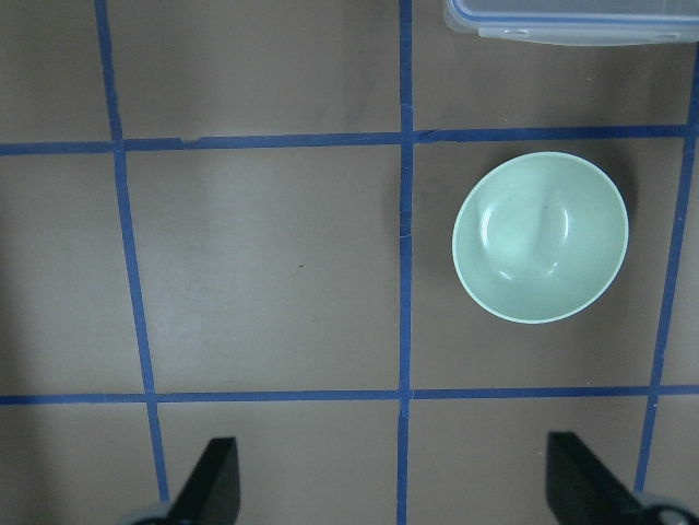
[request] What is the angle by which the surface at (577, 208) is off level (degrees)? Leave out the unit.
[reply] 55
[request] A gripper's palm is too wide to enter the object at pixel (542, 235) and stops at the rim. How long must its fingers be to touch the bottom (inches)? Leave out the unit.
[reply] 2
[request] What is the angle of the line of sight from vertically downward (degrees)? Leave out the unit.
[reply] 15
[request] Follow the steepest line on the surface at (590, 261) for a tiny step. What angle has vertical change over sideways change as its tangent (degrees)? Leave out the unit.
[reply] 65
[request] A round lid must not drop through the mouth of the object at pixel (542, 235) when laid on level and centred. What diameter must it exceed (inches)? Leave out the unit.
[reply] 5
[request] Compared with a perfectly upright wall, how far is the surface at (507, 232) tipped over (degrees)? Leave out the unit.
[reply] 89
